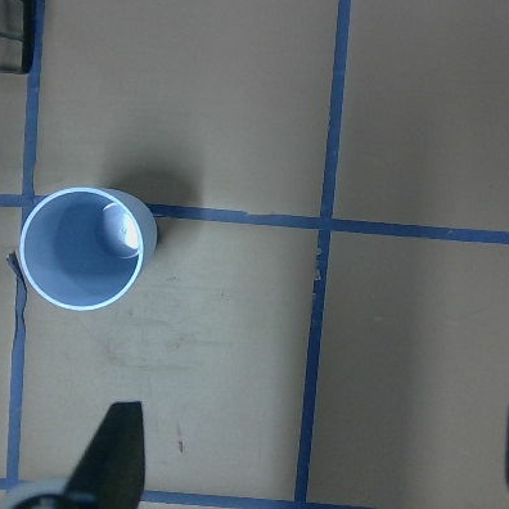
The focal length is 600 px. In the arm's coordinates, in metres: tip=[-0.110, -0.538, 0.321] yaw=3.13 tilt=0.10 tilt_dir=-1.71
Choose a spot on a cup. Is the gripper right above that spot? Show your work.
Cup: at (86, 250)
Where the gripper would land: (288, 266)
Gap right in the picture ≈ -0.159 m
Gap up in the picture ≈ 0.019 m
Picture right, in the arm's axes = (cos(yaw), sin(yaw)) = (cos(3.13), sin(3.13)) = (-1.000, 0.012)
Picture up, in the arm's axes = (-sin(yaw), cos(yaw)) = (-0.012, -1.000)
Move = gap right · picture right + gap up · picture up = -0.159 · (-1.000, 0.012) + 0.019 · (-0.012, -1.000) = (0.159, -0.021) m
Target = tip + move = (-0.110, -0.538) + (0.159, -0.021) = (0.049, -0.559) m
Length of the move = √(0.159² + (-0.021)²) = 0.160 m
Lined up (within 0.02 m)? 0.160 ≥ 0.02, so no
